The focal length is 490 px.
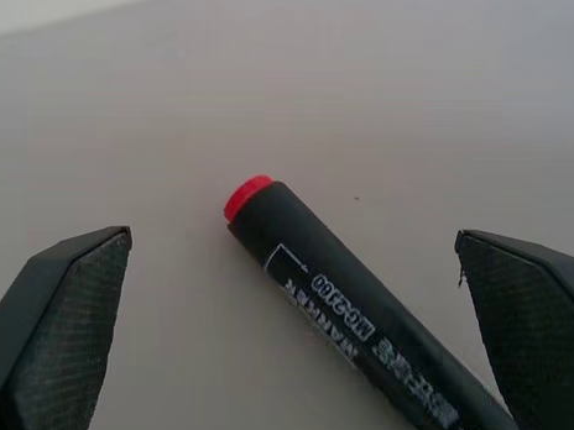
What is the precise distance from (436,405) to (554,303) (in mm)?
42

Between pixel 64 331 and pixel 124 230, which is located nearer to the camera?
pixel 64 331

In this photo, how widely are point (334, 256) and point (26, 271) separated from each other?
0.069m

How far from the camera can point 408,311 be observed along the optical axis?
11.3 cm

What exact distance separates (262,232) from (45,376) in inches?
2.64

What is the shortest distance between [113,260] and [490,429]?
0.267 feet

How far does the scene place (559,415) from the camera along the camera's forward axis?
0.070 m

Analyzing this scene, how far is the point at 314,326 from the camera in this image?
0.123 meters

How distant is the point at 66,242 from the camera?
0.084m

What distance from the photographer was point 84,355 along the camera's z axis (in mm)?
74

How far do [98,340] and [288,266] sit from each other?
1.96 inches

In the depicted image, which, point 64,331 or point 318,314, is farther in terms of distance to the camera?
point 318,314

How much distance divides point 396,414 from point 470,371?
0.064 ft

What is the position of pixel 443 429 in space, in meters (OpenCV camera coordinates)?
(0.032, 0.044, 0.101)

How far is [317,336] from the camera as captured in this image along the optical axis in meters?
0.122

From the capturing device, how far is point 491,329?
88 millimetres

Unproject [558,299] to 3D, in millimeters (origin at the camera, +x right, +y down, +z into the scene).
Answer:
(38, 12, 70)

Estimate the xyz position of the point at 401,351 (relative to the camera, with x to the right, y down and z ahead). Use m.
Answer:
(0.025, 0.029, 0.106)

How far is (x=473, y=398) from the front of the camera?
0.102 m

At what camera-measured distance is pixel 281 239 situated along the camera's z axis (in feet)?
0.392
